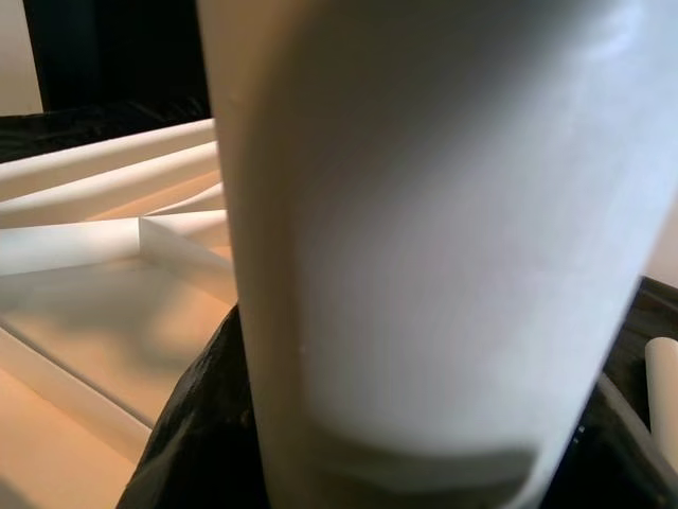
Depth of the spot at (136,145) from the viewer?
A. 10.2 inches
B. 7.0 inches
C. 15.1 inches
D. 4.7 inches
C. 15.1 inches
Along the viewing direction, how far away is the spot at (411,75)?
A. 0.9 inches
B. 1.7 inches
B. 1.7 inches
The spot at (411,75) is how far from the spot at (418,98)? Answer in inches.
0.1 inches
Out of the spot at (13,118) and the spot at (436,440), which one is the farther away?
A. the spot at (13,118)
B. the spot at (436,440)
A. the spot at (13,118)
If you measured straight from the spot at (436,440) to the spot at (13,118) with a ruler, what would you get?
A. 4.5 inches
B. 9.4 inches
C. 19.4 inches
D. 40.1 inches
C. 19.4 inches
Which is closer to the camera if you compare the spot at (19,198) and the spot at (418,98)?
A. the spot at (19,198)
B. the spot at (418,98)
B. the spot at (418,98)
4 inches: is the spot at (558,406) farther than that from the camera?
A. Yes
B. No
B. No
